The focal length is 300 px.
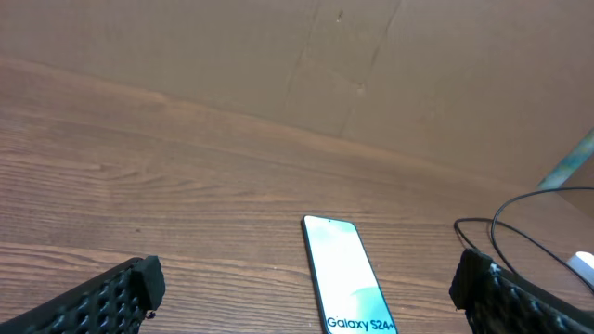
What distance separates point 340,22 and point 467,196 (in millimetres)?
444

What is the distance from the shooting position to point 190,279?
267 mm

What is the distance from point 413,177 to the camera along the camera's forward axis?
630mm

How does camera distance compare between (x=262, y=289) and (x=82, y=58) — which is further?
(x=82, y=58)

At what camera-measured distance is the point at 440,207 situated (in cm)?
55.5

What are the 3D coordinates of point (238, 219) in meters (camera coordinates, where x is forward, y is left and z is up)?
(0.351, 0.070, -0.060)

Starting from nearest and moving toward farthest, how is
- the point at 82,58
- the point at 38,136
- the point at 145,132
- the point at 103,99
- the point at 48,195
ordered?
the point at 48,195
the point at 38,136
the point at 145,132
the point at 103,99
the point at 82,58

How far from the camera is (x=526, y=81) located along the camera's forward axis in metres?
0.683

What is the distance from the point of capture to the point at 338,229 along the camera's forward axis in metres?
0.384

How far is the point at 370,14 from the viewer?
55.2 centimetres

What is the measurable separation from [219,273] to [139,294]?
209 millimetres

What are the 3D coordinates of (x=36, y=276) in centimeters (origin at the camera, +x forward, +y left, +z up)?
(22.6, 19.7, -8.2)

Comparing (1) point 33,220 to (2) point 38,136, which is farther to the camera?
(2) point 38,136

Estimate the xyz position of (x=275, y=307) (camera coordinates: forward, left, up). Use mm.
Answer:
(272, 21, -126)

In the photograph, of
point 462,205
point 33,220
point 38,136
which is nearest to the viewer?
point 33,220

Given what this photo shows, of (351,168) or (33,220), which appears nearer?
(33,220)

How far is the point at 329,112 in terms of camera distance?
640mm

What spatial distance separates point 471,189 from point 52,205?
2.432 feet

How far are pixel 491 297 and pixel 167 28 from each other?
57.0cm

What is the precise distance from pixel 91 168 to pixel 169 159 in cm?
8.9

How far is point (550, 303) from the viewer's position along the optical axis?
0.202 ft

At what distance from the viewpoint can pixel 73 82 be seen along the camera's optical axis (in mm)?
482

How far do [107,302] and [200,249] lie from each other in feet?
0.777
